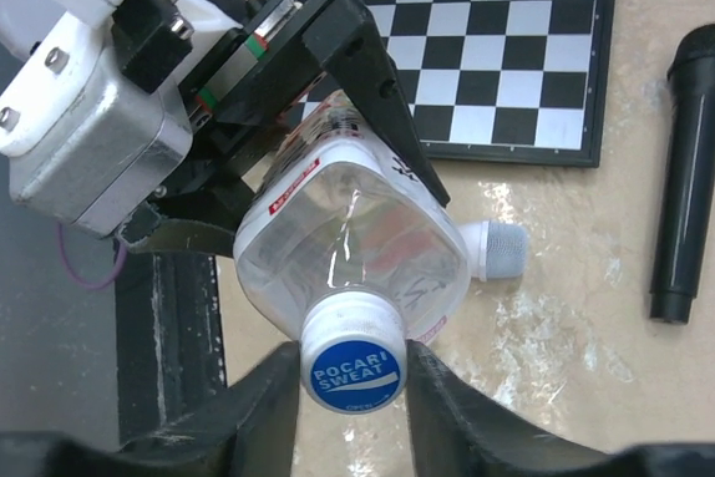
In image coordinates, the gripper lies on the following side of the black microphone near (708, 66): left.
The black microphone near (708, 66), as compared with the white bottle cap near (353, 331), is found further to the right in the image.
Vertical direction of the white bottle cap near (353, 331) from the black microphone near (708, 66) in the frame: down
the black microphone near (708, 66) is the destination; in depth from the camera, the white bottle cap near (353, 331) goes farther
